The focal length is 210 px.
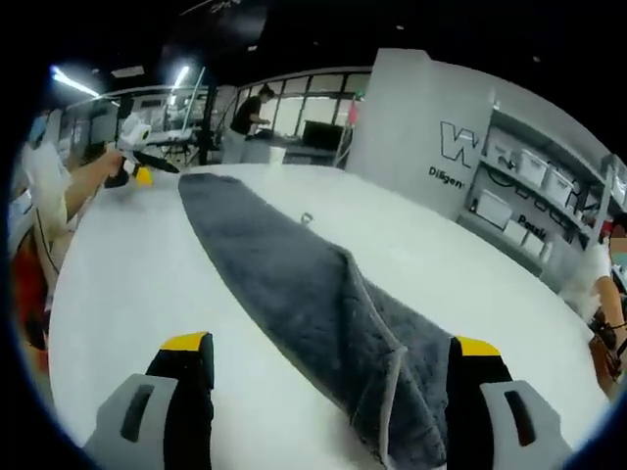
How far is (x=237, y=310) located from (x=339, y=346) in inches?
4.26

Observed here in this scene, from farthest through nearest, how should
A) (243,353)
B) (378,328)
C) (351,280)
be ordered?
(351,280) > (378,328) > (243,353)

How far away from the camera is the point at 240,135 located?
242.4 centimetres

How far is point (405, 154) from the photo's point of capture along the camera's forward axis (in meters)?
2.337

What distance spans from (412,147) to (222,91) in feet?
19.157

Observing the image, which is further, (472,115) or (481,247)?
(472,115)

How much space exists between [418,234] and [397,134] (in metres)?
2.343

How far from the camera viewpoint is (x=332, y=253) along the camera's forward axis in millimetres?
313

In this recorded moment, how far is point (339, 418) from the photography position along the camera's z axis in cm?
12.0

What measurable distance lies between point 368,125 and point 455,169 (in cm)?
126.5

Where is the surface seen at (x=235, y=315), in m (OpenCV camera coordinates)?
(-0.089, 0.073, 0.187)

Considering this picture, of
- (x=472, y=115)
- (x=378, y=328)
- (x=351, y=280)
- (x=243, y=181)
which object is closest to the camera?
(x=378, y=328)

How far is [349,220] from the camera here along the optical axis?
0.484 m

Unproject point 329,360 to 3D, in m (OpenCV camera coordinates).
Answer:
(0.005, 0.101, 0.159)

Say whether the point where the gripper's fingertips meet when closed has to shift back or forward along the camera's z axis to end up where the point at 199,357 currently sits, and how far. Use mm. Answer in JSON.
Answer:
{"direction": "back", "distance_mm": 56}

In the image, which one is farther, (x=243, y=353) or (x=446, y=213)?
(x=446, y=213)

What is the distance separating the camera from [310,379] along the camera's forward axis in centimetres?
14.8

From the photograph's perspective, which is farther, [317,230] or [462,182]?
[462,182]

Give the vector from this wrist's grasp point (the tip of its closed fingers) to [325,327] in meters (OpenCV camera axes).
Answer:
(-0.010, 0.025, 0.061)

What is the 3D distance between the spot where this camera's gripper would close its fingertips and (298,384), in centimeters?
7.1

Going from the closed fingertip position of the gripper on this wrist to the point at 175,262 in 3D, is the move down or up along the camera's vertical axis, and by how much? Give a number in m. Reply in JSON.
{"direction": "up", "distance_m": 0.030}

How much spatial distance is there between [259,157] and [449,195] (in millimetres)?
2371

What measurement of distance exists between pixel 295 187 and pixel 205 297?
0.491 m

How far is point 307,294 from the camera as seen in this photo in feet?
0.741

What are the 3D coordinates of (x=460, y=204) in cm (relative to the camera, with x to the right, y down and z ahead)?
(162.1, -47.2, 204.8)

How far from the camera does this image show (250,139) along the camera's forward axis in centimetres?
237.1

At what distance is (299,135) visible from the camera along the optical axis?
4064 millimetres
